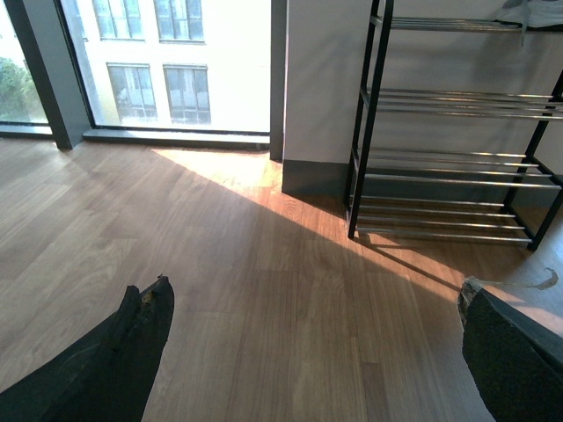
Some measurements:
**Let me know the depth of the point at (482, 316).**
0.086m

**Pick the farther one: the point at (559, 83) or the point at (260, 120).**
the point at (260, 120)

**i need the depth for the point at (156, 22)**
1.341m

